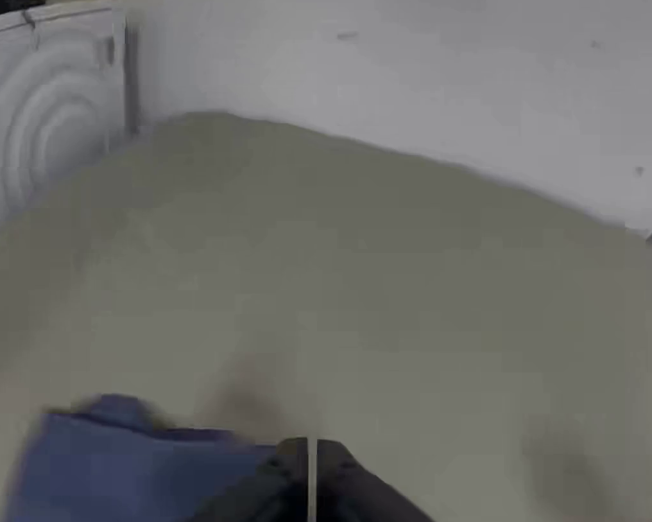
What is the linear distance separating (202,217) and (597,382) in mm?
651

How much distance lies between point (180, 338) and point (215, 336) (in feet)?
0.12

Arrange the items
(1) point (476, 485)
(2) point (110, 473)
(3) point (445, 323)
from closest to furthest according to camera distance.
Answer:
(2) point (110, 473)
(1) point (476, 485)
(3) point (445, 323)

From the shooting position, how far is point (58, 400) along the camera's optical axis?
0.25m

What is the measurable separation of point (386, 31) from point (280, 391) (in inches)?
34.83

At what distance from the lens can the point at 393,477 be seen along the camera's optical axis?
27.1 cm

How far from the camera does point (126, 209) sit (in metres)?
0.52

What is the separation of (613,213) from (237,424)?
1.26 m

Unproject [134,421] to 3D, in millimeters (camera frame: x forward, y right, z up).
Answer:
(257, -161, -132)

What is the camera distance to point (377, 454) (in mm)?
287

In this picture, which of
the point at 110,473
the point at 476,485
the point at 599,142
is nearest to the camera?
the point at 110,473

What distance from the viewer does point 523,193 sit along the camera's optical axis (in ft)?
3.24

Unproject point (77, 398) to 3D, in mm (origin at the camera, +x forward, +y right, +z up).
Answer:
(257, -220, -118)

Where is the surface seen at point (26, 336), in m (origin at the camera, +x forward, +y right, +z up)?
(0.290, -0.313, -0.072)

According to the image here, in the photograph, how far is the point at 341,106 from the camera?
93.6 cm

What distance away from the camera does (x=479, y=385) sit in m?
0.38

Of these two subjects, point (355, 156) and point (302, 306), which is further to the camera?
point (355, 156)

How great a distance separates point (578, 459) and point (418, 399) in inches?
8.34

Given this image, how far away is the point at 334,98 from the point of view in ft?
3.04

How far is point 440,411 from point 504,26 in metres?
0.93

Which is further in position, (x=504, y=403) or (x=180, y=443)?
(x=504, y=403)

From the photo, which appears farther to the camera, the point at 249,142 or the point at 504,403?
the point at 249,142

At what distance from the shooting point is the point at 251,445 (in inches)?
10.61
